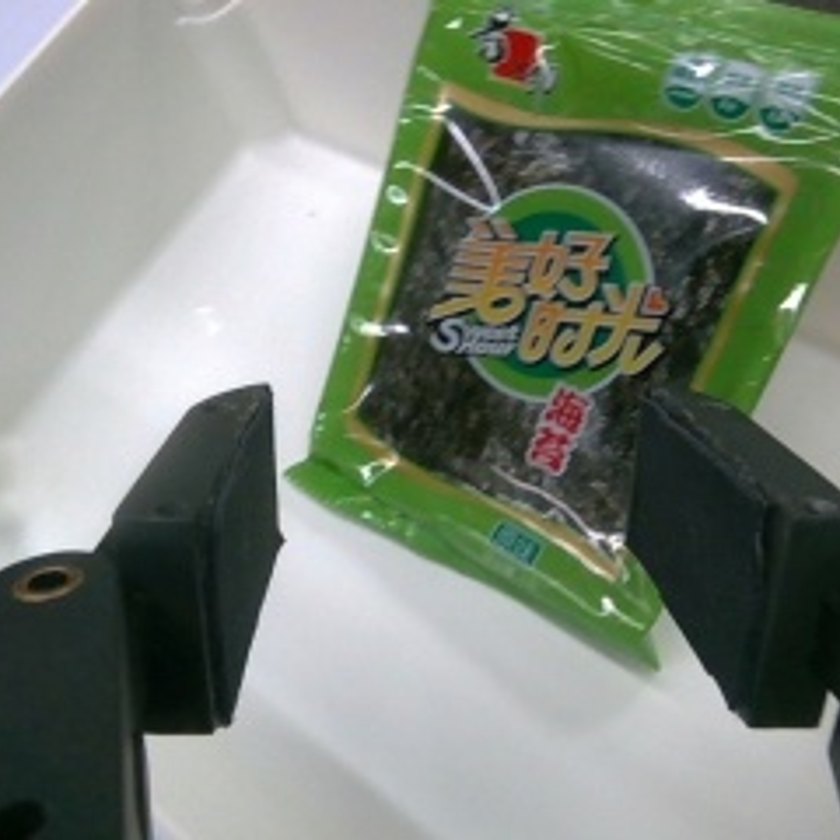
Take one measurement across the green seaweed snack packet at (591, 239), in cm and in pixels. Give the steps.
Physical size ≈ 10.4 cm
Opposite edges: (397, 136), (783, 342)
Size in pixels = √((783 - 397)² + (342 - 136)²) = 438 px
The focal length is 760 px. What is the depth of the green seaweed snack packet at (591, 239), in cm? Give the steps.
Depth = focal length · physical size / size in pixels = 760 · 10.4 / 438 = 18.0 cm
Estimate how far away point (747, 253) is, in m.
0.16
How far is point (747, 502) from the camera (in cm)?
7.6
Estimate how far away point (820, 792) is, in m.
0.17
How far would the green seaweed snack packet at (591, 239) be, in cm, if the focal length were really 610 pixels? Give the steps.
Depth = focal length · physical size / size in pixels = 610 · 10.4 / 438 = 14.5 cm
